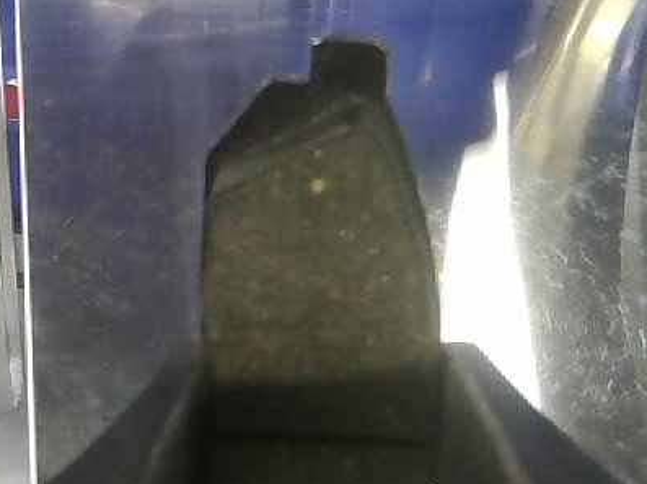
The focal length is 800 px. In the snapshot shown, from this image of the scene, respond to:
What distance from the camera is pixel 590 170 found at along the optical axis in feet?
1.683

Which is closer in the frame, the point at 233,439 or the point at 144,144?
the point at 233,439

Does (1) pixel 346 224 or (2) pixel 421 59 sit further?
(2) pixel 421 59

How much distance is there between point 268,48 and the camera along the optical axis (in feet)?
1.703

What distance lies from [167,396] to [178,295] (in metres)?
0.281

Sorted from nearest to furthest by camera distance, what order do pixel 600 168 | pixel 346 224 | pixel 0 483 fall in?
pixel 346 224, pixel 600 168, pixel 0 483

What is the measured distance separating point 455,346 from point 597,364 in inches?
12.69

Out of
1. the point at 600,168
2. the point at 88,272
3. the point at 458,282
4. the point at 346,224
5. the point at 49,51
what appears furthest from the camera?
the point at 600,168

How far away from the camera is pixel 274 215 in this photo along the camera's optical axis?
0.105m

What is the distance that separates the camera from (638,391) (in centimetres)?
40.5

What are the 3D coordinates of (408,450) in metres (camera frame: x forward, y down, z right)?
(0.114, 0.029, 0.012)

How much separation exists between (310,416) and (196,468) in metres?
0.017

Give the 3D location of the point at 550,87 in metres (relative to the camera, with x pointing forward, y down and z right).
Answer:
(0.565, -0.110, 0.161)

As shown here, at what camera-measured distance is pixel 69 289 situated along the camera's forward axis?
36.7 centimetres

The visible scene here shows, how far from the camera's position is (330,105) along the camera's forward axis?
10.2 centimetres

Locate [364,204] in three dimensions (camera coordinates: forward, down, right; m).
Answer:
(0.104, -0.005, 0.005)

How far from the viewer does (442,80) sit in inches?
21.33

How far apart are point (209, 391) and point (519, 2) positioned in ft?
1.958

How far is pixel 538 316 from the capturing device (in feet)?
1.383

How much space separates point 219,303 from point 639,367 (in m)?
0.359

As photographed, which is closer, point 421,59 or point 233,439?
point 233,439

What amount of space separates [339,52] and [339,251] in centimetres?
2.7

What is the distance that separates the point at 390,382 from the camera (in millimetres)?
111
